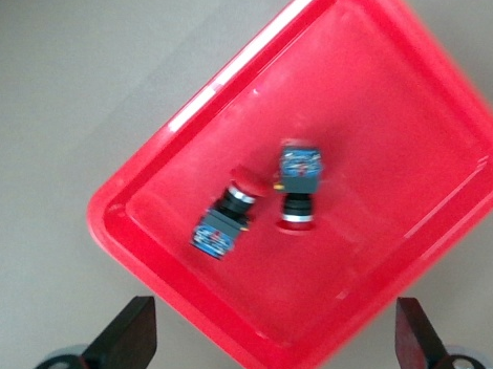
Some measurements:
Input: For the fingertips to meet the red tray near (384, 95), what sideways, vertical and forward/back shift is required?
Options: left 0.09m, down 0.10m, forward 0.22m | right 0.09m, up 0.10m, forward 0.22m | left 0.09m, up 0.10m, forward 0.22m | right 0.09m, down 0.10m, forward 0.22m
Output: right 0.09m, up 0.10m, forward 0.22m
